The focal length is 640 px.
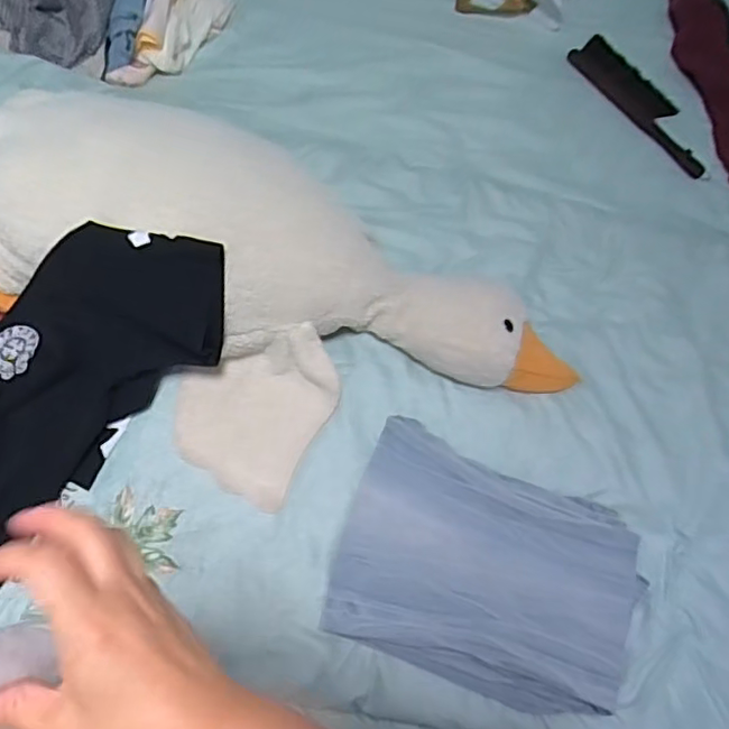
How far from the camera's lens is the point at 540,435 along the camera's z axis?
0.889 meters

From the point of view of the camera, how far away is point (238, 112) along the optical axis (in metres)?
1.107

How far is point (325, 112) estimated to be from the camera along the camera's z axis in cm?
116.7

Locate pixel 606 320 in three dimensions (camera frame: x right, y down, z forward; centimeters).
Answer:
(36.2, -6.6, 96.2)

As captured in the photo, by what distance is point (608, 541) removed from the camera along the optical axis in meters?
0.778

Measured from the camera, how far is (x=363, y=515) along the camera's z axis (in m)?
0.809

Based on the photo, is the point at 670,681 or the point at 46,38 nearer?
the point at 670,681

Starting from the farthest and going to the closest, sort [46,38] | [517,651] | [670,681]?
[46,38]
[670,681]
[517,651]

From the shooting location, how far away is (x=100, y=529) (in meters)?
0.328

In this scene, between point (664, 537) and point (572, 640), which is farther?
point (664, 537)

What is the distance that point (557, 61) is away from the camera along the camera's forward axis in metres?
1.270

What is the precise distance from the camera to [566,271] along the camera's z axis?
1.038m

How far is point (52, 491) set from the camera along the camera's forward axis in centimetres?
80.0

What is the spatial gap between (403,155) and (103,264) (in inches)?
22.20

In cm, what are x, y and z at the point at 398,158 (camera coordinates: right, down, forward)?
(5.8, -34.9, 108.9)

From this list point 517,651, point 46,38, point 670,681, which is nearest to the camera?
point 517,651

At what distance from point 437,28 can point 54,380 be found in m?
1.002

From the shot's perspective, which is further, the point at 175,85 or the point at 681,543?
the point at 175,85

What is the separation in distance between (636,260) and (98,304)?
2.584 ft

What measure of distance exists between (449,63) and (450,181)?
1.180 feet

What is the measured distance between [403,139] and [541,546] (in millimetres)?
725

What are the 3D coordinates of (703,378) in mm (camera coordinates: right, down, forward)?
(467, 19, 883)

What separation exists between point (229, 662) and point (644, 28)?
54.25 inches
